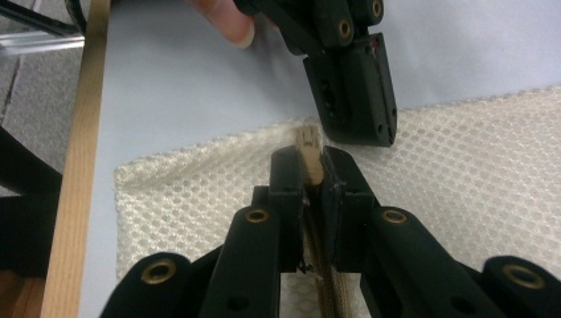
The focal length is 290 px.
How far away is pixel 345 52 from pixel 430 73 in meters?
0.070

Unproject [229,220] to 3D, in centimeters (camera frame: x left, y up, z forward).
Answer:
(1.8, -2.2, 10.6)

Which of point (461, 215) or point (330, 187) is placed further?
point (461, 215)

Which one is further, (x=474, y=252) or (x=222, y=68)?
(x=222, y=68)

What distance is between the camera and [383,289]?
6.1 centimetres

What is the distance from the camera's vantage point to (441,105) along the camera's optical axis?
0.126 meters

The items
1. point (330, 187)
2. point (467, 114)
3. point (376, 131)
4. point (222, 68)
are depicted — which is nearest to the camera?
point (330, 187)

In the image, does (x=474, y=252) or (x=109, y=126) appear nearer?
(x=474, y=252)

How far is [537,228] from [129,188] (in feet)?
0.494

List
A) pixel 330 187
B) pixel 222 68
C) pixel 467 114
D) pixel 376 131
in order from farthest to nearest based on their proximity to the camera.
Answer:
pixel 222 68
pixel 467 114
pixel 376 131
pixel 330 187

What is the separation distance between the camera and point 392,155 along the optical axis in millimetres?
115

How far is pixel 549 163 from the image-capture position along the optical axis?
0.110 m

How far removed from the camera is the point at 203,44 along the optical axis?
150 millimetres

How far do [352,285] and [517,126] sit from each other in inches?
3.80

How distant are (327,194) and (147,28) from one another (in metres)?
0.141

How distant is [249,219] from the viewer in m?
0.066

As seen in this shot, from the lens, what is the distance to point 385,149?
11.6 cm

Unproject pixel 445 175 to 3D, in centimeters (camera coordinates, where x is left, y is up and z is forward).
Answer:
(-6.5, -0.6, 11.1)

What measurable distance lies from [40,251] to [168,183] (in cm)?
22.1

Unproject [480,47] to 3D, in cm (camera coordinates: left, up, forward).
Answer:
(-9.9, 5.5, 13.9)

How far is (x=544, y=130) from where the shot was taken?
115 millimetres

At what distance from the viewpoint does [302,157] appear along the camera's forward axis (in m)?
0.097

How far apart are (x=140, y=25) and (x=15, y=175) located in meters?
0.212
